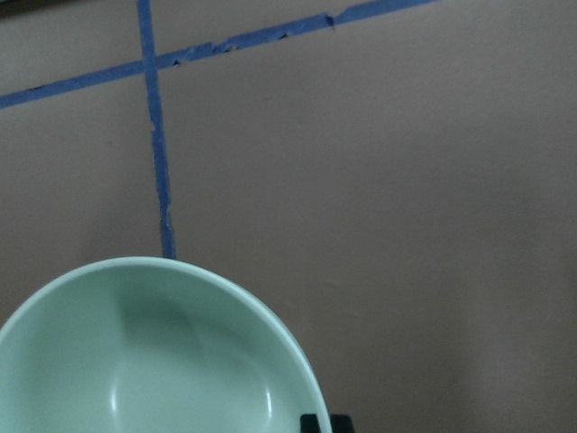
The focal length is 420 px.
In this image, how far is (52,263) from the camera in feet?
0.989

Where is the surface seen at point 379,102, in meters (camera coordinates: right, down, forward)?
(0.055, -0.069, 0.255)

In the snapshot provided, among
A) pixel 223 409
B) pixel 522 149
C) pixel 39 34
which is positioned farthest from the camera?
pixel 39 34

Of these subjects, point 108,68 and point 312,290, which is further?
point 108,68

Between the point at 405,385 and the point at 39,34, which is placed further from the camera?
the point at 39,34

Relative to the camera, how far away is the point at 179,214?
28.1 centimetres

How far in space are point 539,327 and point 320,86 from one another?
188 millimetres

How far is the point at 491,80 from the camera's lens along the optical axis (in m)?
0.241

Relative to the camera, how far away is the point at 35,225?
12.08 inches

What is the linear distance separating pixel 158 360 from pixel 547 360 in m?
0.208

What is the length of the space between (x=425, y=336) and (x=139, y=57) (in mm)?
264

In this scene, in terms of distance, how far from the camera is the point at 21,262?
308 millimetres

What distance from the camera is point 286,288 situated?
0.262 metres

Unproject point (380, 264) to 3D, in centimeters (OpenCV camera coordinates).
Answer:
(5.4, 3.0, 24.9)

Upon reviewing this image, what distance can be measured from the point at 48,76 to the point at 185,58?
4.42 inches

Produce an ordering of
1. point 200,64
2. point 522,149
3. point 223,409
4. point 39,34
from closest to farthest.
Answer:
point 223,409 < point 522,149 < point 200,64 < point 39,34

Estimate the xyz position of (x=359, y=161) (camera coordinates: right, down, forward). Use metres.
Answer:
(0.043, -0.033, 0.256)

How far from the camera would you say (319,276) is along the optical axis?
0.844 ft

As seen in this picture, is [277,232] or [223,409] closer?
[223,409]

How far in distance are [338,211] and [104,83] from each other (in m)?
0.193

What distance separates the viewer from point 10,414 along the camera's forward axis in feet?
0.628

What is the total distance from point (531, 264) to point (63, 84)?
0.335 meters

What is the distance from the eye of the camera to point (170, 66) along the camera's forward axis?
0.288 m
